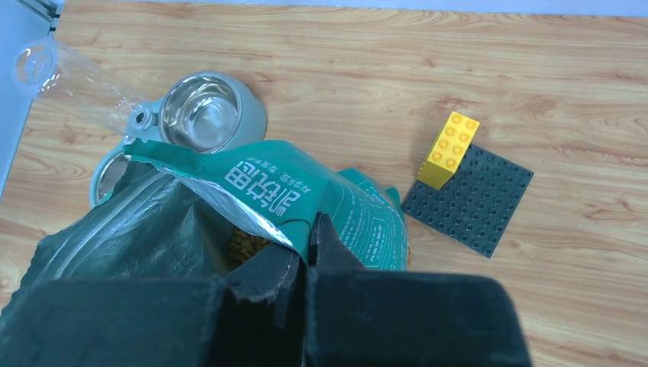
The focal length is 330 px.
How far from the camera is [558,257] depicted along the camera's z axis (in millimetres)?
412

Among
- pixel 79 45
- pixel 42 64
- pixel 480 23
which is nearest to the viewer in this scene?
pixel 42 64

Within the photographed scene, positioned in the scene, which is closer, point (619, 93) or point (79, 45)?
point (619, 93)

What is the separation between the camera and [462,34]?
0.49 m

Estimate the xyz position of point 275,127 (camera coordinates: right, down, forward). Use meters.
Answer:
(-0.071, -0.085, 0.514)

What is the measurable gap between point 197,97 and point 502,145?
18.00 inches

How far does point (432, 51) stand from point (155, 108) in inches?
16.82

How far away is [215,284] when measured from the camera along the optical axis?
3.8 centimetres

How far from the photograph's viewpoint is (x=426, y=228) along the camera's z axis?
446mm

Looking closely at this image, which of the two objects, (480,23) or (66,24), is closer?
(480,23)

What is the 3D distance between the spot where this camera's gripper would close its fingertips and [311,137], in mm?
361

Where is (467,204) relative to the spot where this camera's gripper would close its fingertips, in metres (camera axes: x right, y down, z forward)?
(0.201, 0.013, 0.285)

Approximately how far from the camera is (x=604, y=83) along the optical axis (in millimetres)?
440

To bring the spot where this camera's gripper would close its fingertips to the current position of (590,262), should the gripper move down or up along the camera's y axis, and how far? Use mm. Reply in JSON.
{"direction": "down", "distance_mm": 83}

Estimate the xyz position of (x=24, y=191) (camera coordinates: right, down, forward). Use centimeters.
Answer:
(-52.7, 1.8, 57.7)

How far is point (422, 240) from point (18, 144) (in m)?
0.73

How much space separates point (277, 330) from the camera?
62 mm

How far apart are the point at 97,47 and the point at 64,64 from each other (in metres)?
0.33

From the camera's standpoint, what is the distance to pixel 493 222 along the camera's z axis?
425 mm

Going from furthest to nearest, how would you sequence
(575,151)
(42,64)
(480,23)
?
(480,23), (575,151), (42,64)

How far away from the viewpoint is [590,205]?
1.364 ft

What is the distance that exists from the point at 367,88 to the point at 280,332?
0.47 metres

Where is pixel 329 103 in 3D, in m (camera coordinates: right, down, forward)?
(0.014, -0.120, 0.505)

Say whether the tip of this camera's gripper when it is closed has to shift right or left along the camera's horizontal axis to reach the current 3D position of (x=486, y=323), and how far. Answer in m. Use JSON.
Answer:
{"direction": "right", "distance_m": 0.022}

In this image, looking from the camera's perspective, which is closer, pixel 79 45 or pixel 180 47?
pixel 180 47

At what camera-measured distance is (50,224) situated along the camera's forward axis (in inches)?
21.86

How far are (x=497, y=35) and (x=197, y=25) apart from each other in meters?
0.49
